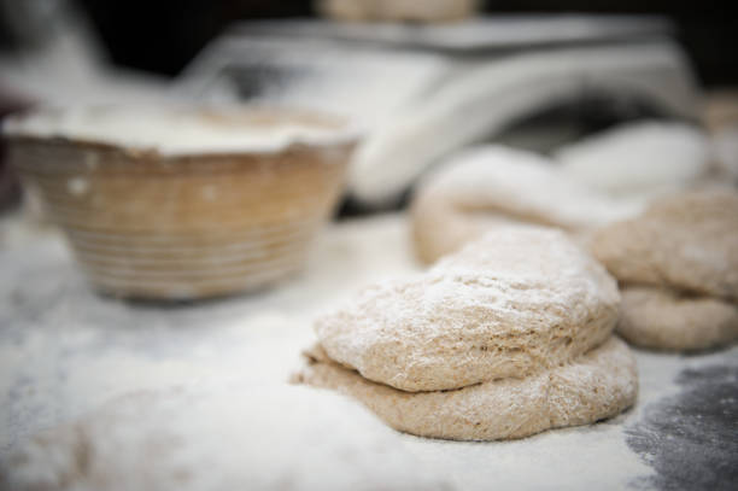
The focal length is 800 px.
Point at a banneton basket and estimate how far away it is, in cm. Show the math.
Pixel: (185, 192)
Edges: (23, 180), (337, 199)
Span in the image = √((337 - 23)² + (199 - 180)²) = 315 px
Real span ≈ 20.7 cm
Distance from the camera = focal length × real span / span in the image = 800 × 20.7 / 315 = 52.6 cm
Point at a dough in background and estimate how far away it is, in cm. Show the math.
Pixel: (503, 200)
Edges: (411, 205), (638, 203)
Span in the image = √((638 - 411)² + (205 - 203)²) = 227 px
Real span ≈ 16.4 cm
Distance from the camera = focal length × real span / span in the image = 800 × 16.4 / 227 = 57.8 cm
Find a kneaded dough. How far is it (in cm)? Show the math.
Pixel: (498, 397)
Edges: (296, 380), (636, 392)
Span in the image = √((636 - 296)² + (392 - 380)²) = 340 px
Real span ≈ 17.2 cm
Distance from the camera = focal length × real span / span in the image = 800 × 17.2 / 340 = 40.5 cm
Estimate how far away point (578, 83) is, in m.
0.786
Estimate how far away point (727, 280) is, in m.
0.468
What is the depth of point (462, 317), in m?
0.404
